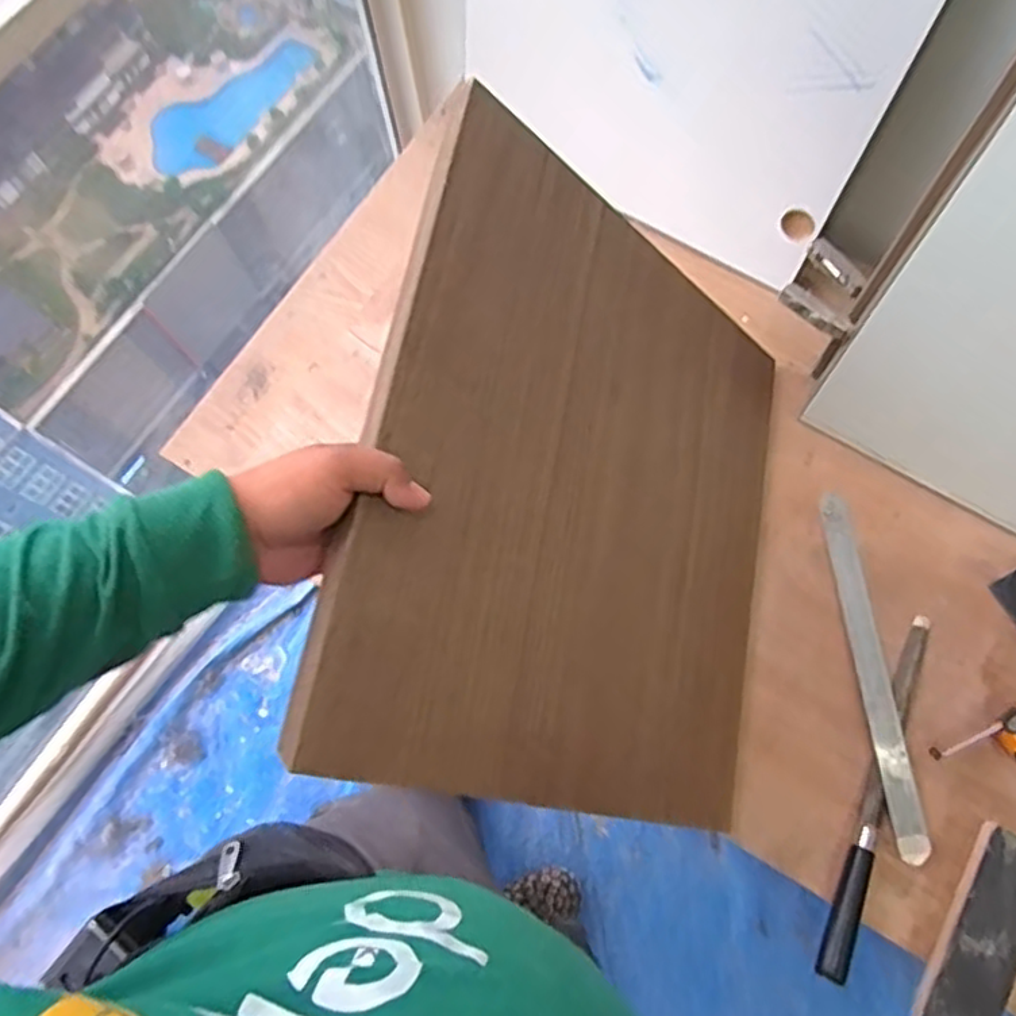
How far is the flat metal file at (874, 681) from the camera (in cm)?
73.2
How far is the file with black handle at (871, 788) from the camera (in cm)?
69.6
